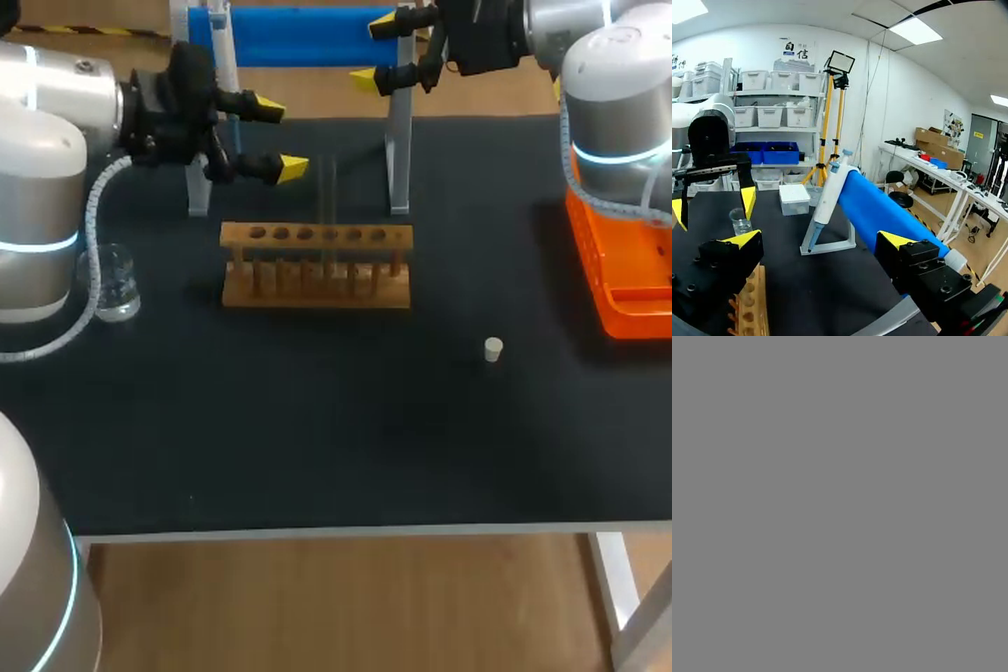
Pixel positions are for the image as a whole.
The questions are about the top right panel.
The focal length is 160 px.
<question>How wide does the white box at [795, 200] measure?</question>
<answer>0.109 m.</answer>
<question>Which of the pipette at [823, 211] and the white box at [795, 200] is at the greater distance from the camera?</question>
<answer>The white box.</answer>
